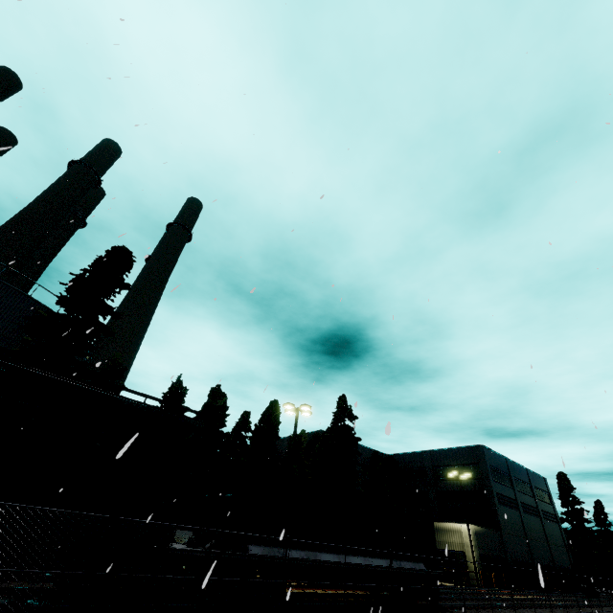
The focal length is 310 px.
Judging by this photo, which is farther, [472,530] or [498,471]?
[498,471]

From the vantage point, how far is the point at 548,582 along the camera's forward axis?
39.2 m

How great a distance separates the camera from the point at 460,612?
14852 millimetres

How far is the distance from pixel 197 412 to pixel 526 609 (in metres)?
24.0

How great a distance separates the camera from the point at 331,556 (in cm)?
1198

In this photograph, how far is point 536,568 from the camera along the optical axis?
39.5 meters

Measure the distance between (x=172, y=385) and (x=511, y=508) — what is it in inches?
1956

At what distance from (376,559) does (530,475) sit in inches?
2094

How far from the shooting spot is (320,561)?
1145 centimetres

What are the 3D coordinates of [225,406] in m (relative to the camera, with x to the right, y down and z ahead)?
(-10.30, 12.74, 39.00)

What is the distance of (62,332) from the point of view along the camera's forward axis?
19.8 meters

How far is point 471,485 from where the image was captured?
138ft

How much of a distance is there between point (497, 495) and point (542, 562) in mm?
11820

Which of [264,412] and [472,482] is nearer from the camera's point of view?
[264,412]

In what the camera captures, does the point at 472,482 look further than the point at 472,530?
Yes

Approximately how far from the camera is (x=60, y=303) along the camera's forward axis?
61.8 ft

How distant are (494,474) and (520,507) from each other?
20.9ft

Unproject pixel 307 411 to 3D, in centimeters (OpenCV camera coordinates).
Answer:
(11, 805, 2352)

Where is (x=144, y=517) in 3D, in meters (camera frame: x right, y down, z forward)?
(-4.51, 5.87, 8.52)

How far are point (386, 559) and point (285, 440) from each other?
39252 mm

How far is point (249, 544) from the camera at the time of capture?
1029cm
